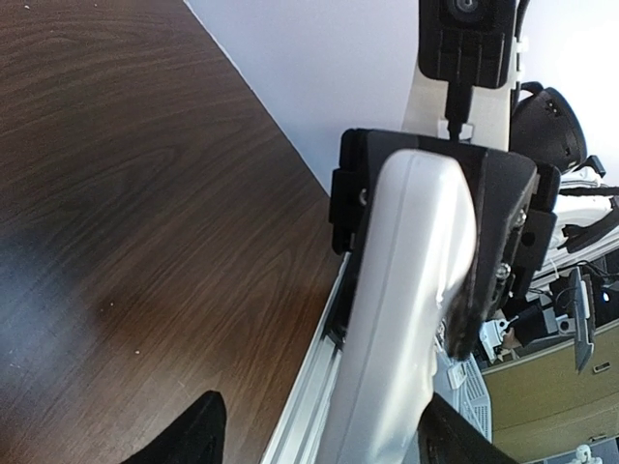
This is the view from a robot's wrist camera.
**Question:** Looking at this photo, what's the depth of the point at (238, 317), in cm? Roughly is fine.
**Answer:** 32 cm

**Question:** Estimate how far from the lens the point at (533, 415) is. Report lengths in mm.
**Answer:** 2011 mm

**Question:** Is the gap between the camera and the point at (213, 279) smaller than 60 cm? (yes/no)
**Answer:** yes

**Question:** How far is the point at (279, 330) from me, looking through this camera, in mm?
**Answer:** 356 mm

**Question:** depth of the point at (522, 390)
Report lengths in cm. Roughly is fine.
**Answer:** 225 cm

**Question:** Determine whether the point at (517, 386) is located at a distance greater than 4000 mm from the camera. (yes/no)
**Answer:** no

